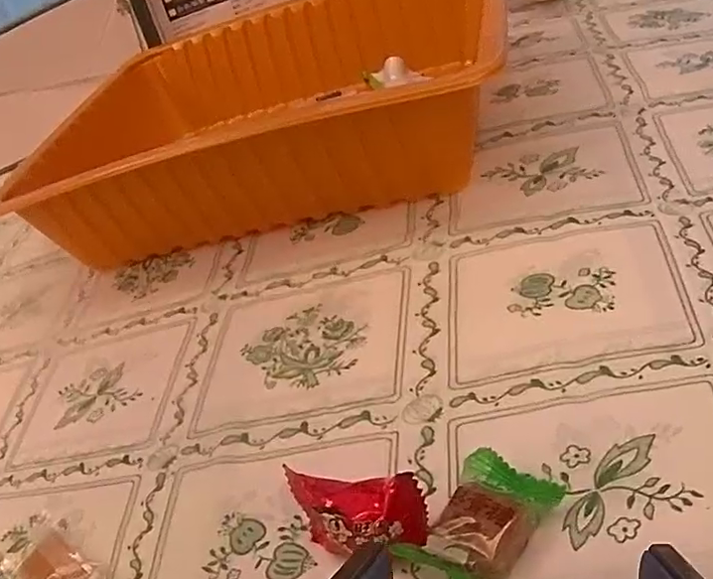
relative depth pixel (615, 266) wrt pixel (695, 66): -10.5 cm
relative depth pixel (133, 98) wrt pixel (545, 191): 17.2 cm
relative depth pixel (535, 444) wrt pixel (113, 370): -11.3 cm
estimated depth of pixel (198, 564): 22.1 cm
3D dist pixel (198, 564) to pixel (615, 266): 17.9 cm
